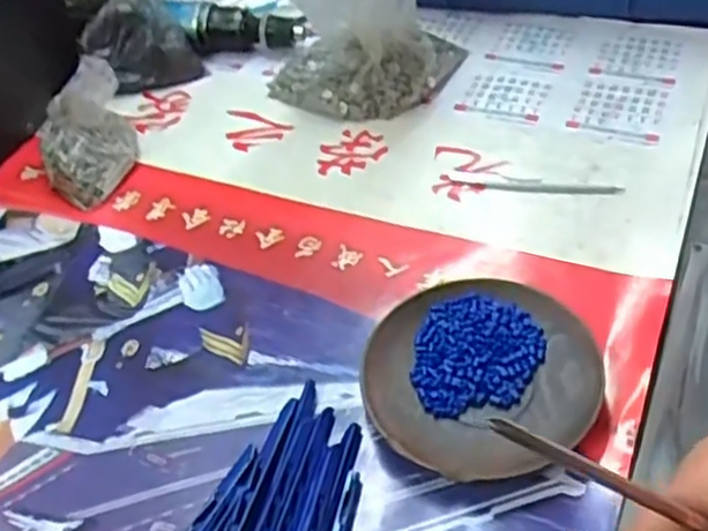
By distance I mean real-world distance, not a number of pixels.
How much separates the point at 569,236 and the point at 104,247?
29.0 cm

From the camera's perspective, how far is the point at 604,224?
0.465 m

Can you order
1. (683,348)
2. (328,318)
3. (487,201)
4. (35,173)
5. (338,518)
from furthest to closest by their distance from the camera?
1. (35,173)
2. (487,201)
3. (328,318)
4. (683,348)
5. (338,518)

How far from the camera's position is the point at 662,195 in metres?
0.472

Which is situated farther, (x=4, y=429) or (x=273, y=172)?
(x=273, y=172)

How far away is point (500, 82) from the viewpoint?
587mm

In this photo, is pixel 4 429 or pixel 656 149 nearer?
pixel 4 429

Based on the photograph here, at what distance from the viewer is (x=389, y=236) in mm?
486

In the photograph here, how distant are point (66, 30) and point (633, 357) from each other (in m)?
0.473

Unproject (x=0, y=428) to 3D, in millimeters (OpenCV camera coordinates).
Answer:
(-182, 84, 414)

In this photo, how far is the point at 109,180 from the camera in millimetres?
541

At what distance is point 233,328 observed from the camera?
44.5 cm

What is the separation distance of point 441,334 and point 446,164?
0.504ft

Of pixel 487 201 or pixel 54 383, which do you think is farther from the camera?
pixel 487 201

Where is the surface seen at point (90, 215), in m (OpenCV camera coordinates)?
(-0.175, -0.034, 0.529)

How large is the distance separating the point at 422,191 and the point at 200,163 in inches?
6.31

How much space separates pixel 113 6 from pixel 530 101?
330 mm

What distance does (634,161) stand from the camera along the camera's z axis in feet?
1.662

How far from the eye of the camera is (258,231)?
49.9 centimetres

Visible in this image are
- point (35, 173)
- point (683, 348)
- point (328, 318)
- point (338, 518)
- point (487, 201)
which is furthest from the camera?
point (35, 173)

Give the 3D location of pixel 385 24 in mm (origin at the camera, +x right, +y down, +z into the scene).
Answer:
(22, -169, 546)

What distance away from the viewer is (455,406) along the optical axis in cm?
38.4

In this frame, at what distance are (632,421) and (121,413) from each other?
25.5 cm
